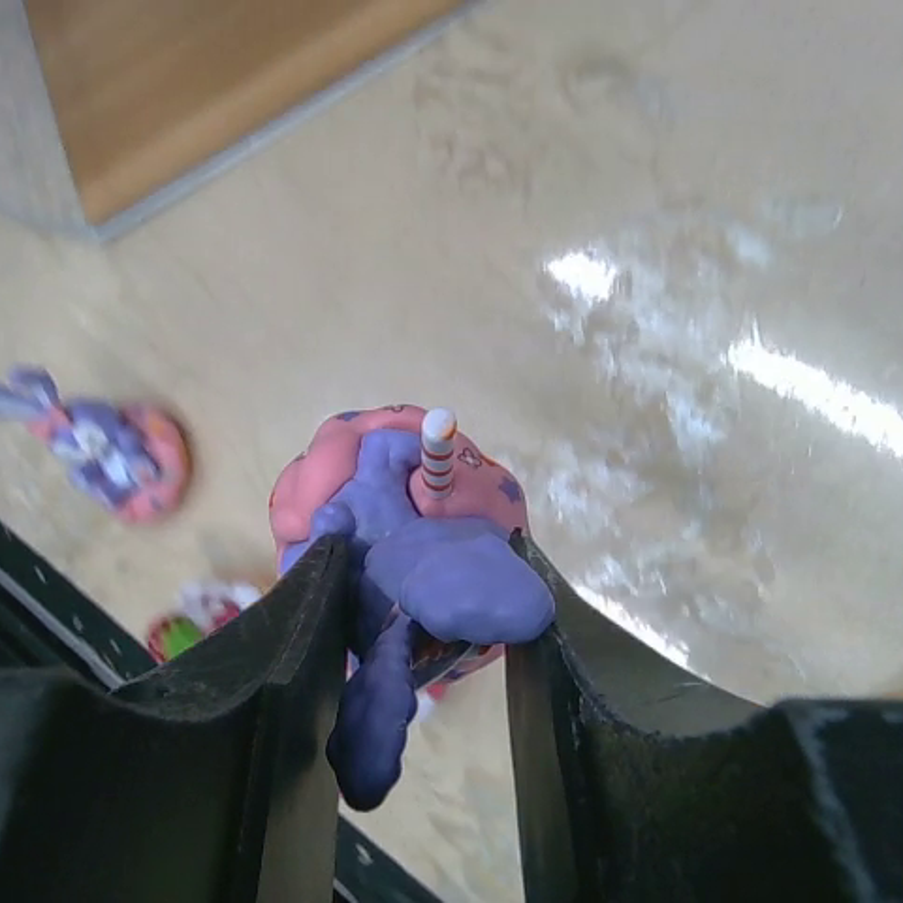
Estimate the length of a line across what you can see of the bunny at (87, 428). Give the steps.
Actual span ≈ 9.3 cm
Opposite edges: (10, 375), (181, 492)
Span in the image = sqrt((181 - 10)^2 + (492 - 375)^2) = 207 px
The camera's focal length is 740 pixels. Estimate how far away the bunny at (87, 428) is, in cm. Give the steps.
Depth = focal length * actual span / span in the image = 740 * 9.3 / 207 = 33.2 cm
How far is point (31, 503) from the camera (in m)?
0.426
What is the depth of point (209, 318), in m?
0.375
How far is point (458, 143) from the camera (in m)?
0.324
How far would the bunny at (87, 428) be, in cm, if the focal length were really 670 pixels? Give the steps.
Depth = focal length * actual span / span in the image = 670 * 9.3 / 207 = 30.1 cm
